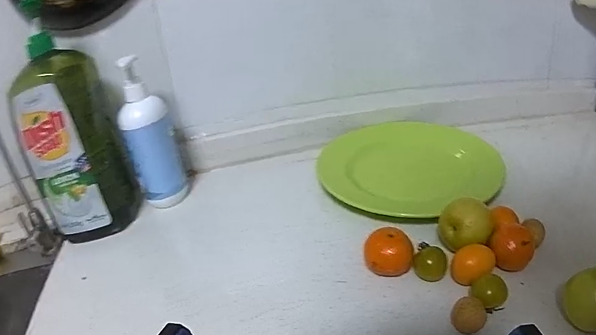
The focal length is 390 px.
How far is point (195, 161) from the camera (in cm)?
48.7
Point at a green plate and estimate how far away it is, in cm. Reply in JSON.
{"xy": [397, 168], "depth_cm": 45.5}
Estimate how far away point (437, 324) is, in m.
0.277
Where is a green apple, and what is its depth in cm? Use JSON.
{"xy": [464, 221], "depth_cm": 31.3}
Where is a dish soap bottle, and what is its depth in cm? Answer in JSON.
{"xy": [143, 119], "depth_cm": 36.2}
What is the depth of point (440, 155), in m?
0.471
